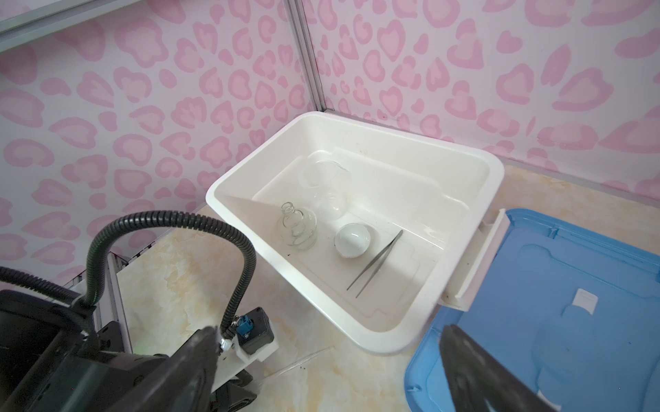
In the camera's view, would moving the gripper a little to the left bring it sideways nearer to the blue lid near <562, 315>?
No

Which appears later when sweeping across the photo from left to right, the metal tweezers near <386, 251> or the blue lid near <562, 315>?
The blue lid

